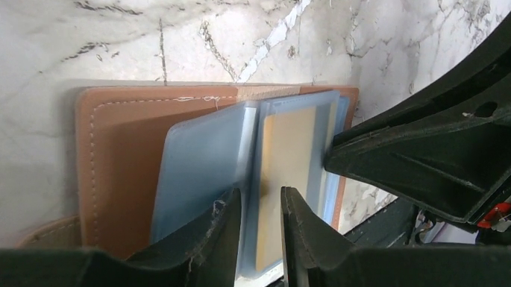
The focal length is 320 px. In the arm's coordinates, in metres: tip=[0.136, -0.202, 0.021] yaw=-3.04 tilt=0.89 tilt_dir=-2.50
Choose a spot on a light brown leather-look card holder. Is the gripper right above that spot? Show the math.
Light brown leather-look card holder: at (128, 115)
Spot straight below the gripper: (254, 189)
Offset right in the image ≈ -0.048 m
Offset up in the image ≈ 0.048 m
Image right, in the arm's axes = (cos(yaw), sin(yaw)) = (cos(-3.04), sin(-3.04)) = (-0.995, -0.101)
Image up, in the arm's axes = (-sin(yaw), cos(yaw)) = (0.101, -0.995)
Move = offset right · image right + offset up · image up = -0.048 · (-0.995, -0.101) + 0.048 · (0.101, -0.995) = (0.053, -0.043) m
Target = tip + move = (0.136, -0.202) + (0.053, -0.043) = (0.189, -0.245) m
Distance to move = √(0.053² + (-0.043)²) = 0.068 m
Lined up (within 0.02 m)? 0.068 ≥ 0.02, so no
